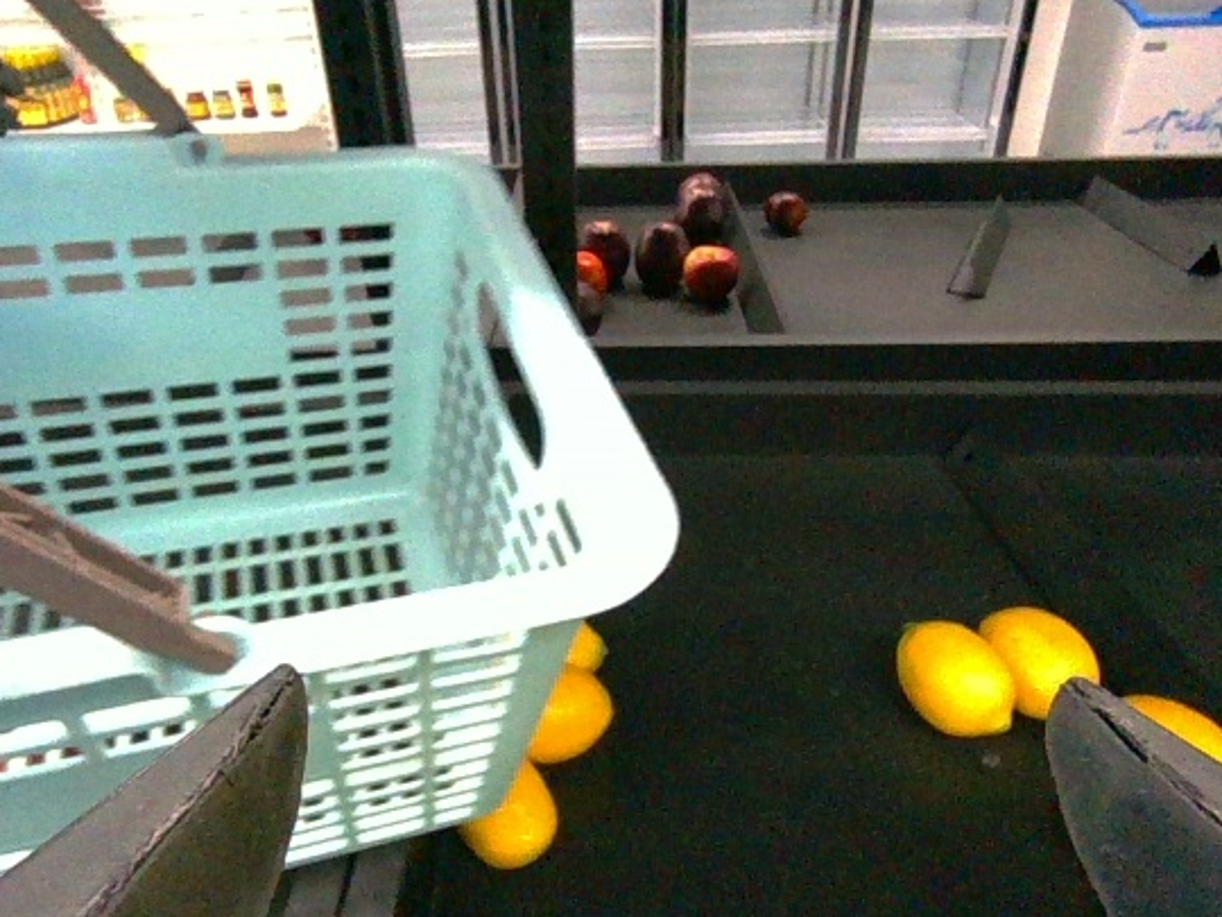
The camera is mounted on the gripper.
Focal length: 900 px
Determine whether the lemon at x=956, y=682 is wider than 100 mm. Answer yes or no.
no
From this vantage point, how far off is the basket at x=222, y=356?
roughly 426 mm
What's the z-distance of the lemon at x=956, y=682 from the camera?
roughly 583 mm
